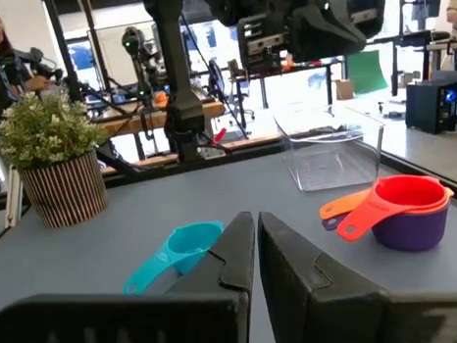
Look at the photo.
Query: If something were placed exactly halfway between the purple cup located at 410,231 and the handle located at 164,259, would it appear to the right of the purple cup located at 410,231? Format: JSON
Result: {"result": "no"}
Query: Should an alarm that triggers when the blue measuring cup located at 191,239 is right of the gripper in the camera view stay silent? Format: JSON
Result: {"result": "yes"}
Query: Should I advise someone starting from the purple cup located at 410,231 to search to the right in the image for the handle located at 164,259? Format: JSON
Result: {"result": "no"}
